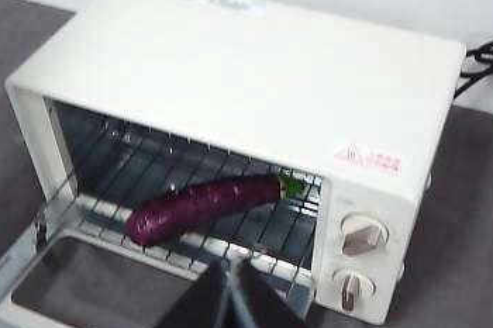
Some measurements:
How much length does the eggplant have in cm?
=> 15.2 centimeters.
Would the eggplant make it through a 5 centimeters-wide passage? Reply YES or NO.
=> YES.
